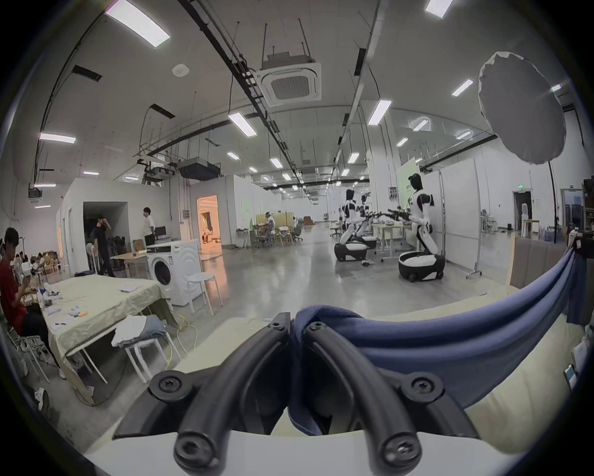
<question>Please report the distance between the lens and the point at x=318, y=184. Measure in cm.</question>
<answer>791.8 centimeters or so.</answer>
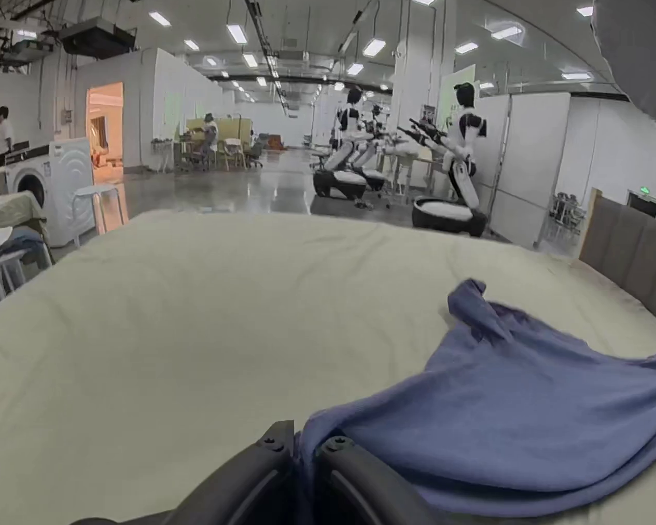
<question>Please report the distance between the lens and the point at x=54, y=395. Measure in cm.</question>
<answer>20.6 centimeters or so.</answer>
